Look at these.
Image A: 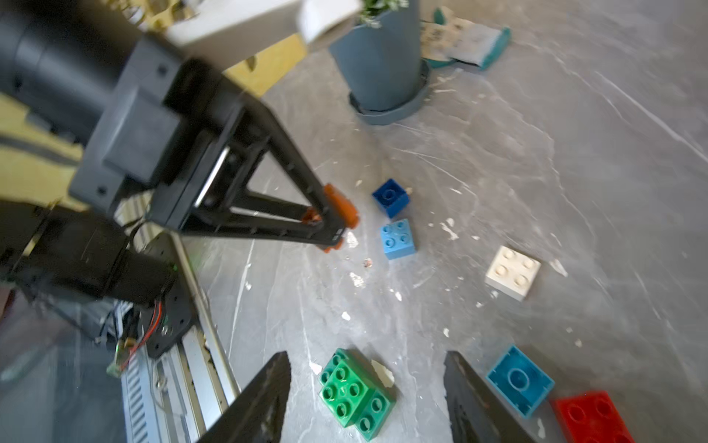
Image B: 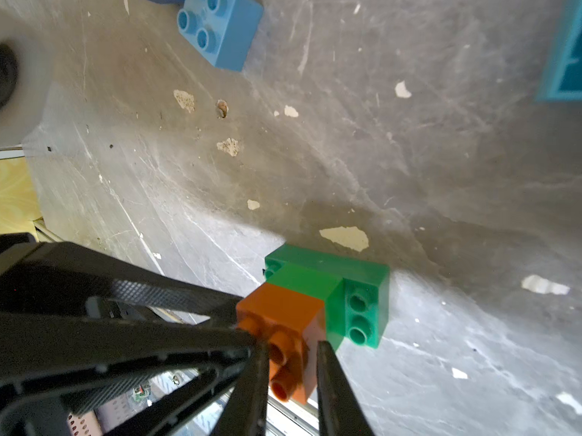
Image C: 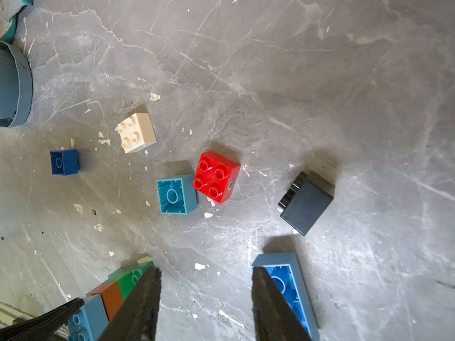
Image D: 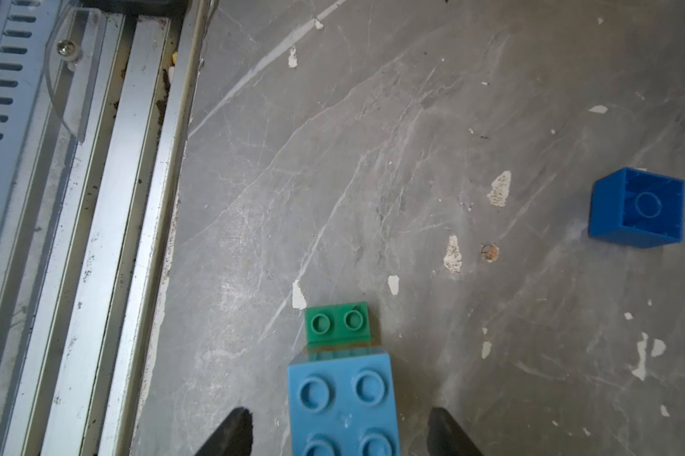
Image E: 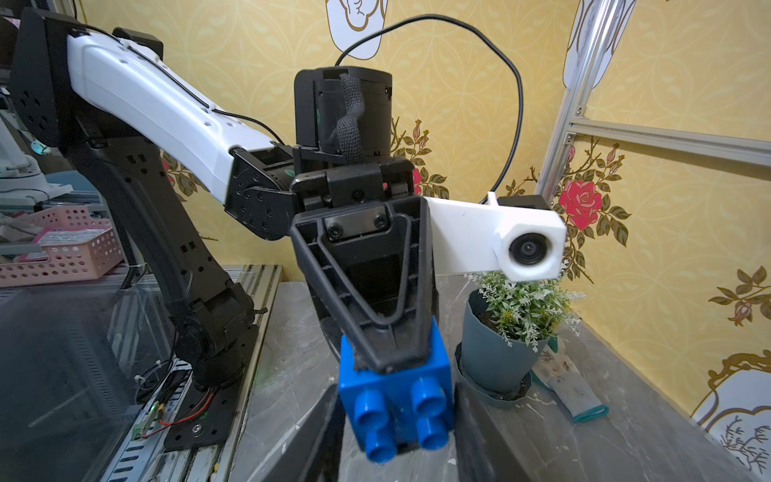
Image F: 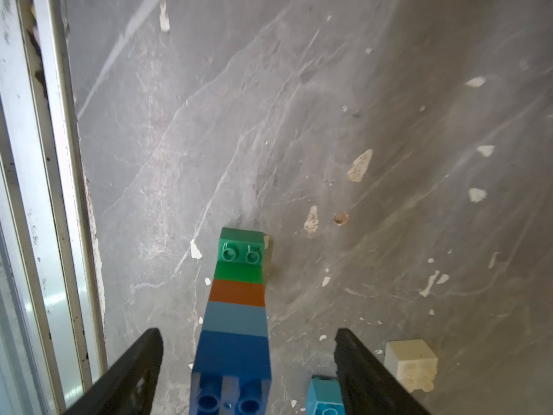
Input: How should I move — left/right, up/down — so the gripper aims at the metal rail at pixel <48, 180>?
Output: 138 mm to the left and 32 mm up.
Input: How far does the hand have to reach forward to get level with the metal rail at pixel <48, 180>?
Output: 90 mm.
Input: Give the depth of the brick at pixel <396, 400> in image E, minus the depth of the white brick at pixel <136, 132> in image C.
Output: -162 mm.
